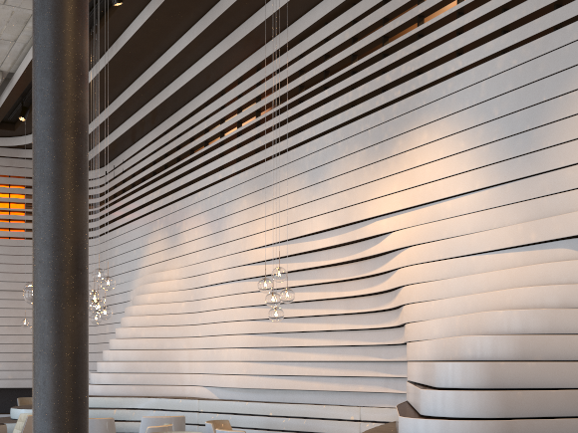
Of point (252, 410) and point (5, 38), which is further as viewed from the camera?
point (5, 38)

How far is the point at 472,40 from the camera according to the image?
774cm

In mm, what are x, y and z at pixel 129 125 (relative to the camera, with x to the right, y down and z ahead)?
(-2714, -1505, 15433)

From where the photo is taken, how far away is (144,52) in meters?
12.9

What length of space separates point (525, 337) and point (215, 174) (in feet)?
24.3

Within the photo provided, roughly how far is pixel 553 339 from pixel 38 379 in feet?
11.4

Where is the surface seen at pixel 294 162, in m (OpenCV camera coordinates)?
(0.07, -0.61, 10.47)

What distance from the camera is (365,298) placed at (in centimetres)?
961

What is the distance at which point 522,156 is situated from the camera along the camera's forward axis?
7.04 metres

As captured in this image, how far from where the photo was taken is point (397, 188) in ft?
28.0

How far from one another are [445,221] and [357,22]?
2.91 m

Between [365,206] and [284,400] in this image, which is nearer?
[365,206]

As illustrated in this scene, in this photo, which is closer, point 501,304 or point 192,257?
point 501,304

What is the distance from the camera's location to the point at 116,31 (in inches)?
496

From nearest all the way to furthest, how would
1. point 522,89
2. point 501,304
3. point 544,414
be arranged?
point 544,414 → point 501,304 → point 522,89

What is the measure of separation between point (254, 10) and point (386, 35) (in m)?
2.33

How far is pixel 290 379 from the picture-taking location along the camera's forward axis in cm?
1087

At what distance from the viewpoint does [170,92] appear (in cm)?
1356

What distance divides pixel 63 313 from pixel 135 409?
7.25m

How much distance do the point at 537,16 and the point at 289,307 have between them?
4.84m

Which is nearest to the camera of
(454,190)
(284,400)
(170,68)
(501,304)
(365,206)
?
(501,304)

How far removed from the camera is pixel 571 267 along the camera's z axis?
20.4 ft

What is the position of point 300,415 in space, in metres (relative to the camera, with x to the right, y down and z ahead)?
(0.14, 2.46, 10.71)
